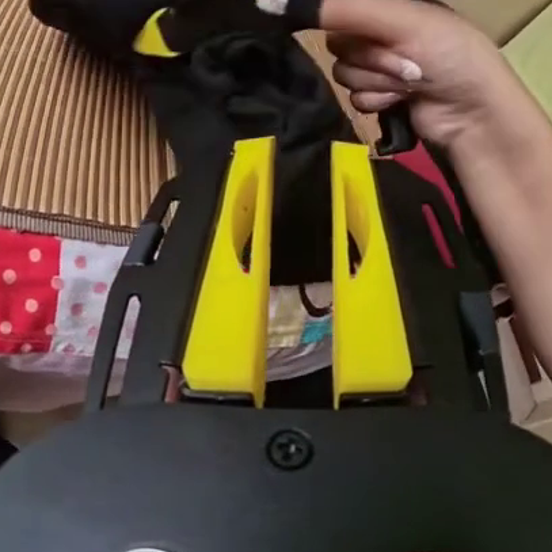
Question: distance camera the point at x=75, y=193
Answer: Looks like 9.7 inches.

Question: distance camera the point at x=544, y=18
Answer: Looks like 68.5 inches.

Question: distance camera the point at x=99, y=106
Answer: Looks like 10.9 inches.

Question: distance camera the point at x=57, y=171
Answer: Looks like 9.5 inches.

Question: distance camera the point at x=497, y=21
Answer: Looks like 73.1 inches.

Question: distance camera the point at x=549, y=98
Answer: Looks like 72.6 inches.

